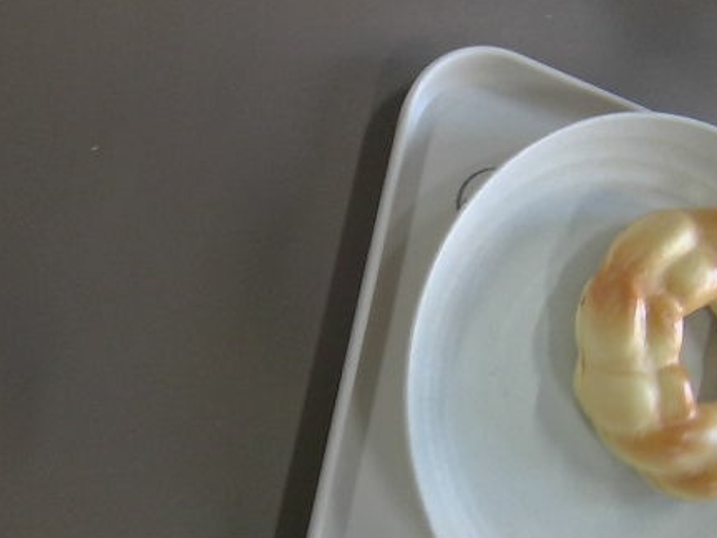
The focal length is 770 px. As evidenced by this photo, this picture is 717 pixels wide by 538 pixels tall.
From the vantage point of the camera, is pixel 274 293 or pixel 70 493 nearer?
pixel 70 493

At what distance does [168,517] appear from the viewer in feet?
0.691

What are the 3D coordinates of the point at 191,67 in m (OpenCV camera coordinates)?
(-0.050, -0.060, 0.235)

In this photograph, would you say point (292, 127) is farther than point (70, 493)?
Yes

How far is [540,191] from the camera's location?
0.258 meters

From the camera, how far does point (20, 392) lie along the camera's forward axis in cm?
20.3

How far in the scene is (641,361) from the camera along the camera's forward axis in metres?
0.243

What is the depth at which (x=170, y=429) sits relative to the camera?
215mm

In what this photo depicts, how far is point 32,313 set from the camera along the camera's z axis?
0.680ft

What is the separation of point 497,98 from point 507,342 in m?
0.086

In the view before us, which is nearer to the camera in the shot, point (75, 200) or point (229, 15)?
point (75, 200)

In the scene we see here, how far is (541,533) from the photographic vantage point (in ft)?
0.812

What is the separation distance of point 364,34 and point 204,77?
0.185 feet

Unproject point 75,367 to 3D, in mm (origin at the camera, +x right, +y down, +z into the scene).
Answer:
(-77, 27, 209)

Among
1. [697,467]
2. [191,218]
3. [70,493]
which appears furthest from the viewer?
[697,467]

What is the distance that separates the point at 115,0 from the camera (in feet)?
0.751

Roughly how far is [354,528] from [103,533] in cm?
7.2

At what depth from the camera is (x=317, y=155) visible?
9.64 inches

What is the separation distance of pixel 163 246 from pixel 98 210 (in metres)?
0.020

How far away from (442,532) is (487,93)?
147 mm

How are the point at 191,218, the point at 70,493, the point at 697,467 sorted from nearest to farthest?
the point at 70,493
the point at 191,218
the point at 697,467

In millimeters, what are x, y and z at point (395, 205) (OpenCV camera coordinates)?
(12, -21, 251)

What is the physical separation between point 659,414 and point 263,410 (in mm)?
126
